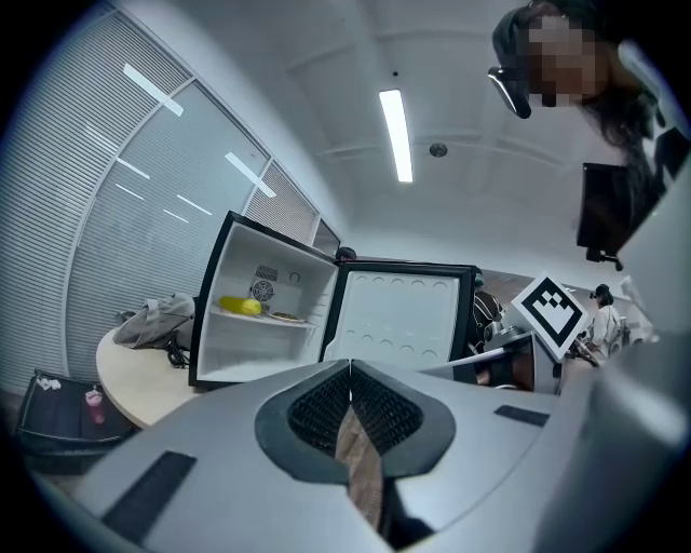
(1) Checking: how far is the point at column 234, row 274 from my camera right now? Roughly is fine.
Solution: 0.52 m
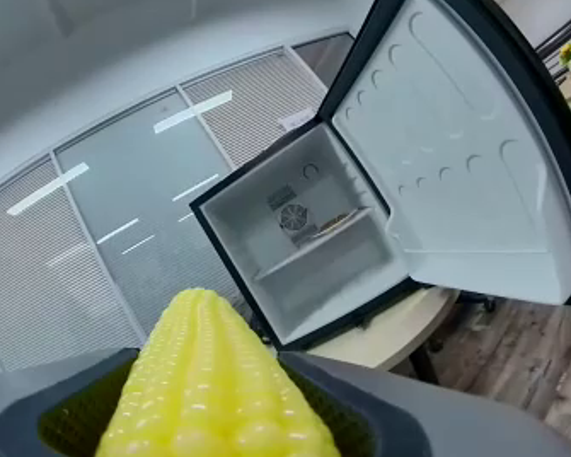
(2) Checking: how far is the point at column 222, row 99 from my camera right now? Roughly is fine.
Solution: 1.82 m
